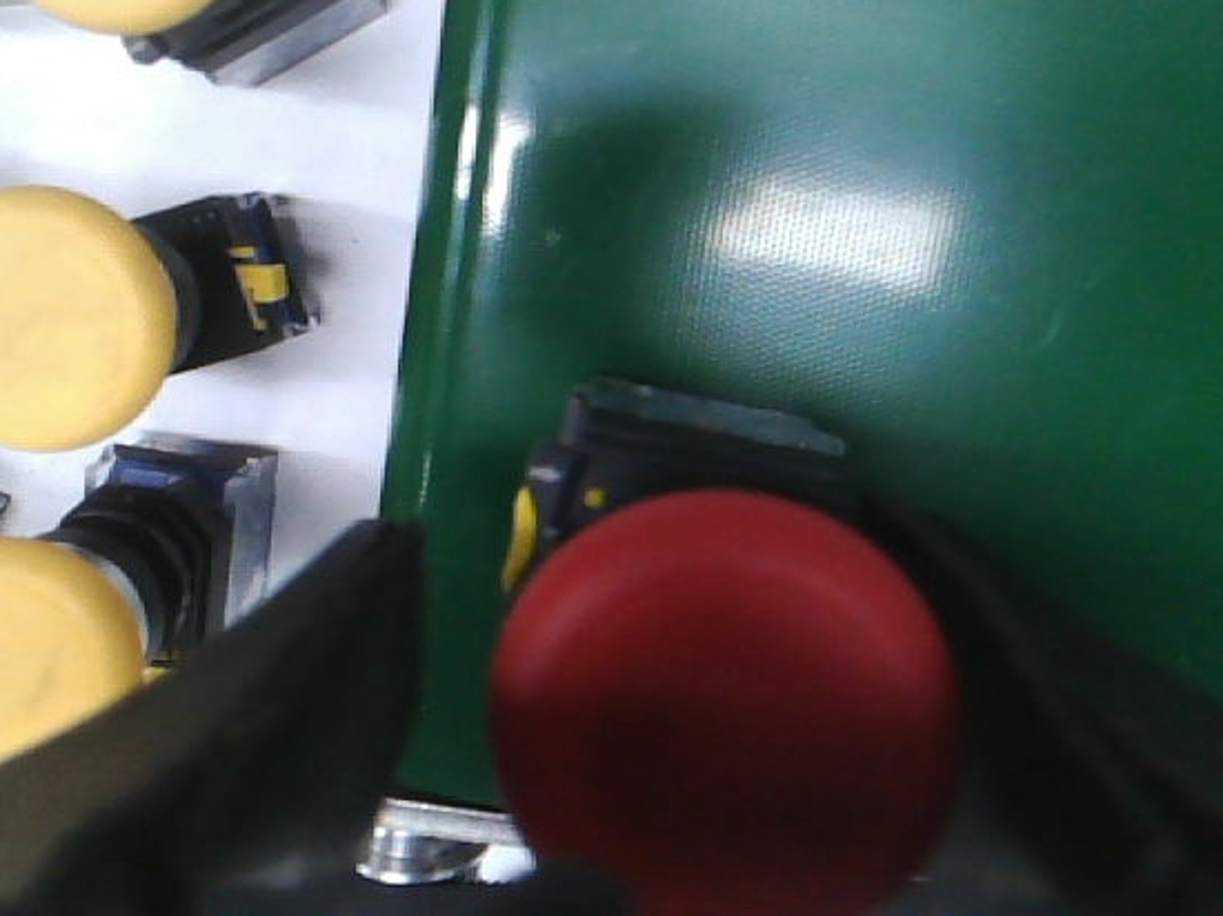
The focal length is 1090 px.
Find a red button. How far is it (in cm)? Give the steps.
Location: (726, 710)
Edges: (494, 703), (957, 703)
Span in the image = 957 - 494 = 463 px
Real span ≈ 4.2 cm
Depth = focal length * real span / span in the image = 1090 * 4.2 / 463 = 9.9 cm
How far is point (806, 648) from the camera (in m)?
0.096
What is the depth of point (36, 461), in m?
0.236
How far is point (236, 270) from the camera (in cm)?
19.2
